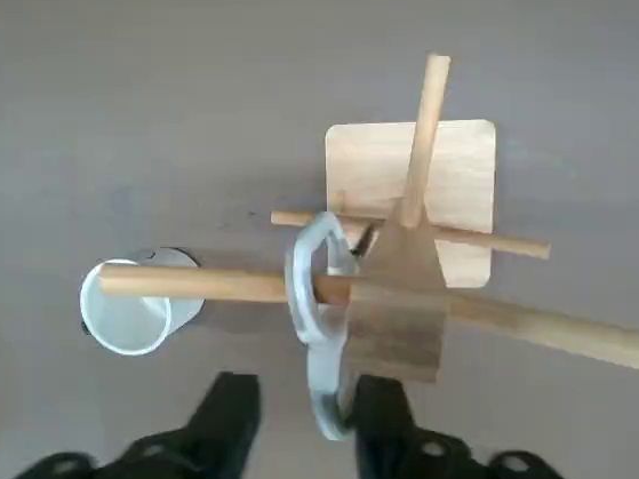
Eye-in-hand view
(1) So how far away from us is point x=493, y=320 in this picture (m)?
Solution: Looks like 0.125 m.
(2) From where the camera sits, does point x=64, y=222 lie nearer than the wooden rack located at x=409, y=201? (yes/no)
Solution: no
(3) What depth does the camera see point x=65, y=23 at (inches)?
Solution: Its depth is about 19.1 in.
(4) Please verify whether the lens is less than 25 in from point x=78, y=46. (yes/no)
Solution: yes
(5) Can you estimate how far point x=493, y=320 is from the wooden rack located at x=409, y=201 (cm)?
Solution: Approximately 9.4 cm.
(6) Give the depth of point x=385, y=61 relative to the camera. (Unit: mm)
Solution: 422 mm from the camera.
